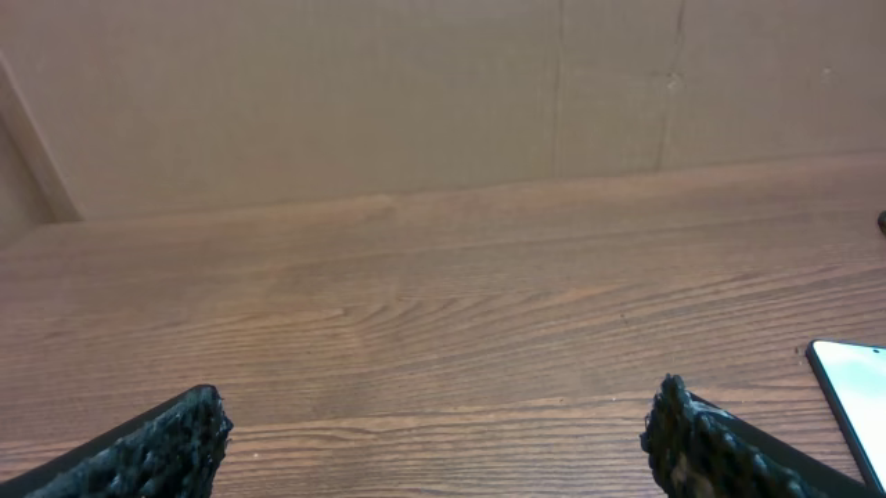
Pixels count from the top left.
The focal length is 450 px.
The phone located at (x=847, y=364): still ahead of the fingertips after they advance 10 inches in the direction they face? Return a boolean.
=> False
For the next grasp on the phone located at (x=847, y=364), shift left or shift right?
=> Right.
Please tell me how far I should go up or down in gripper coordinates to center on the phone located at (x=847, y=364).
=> Down by 4.8 inches.
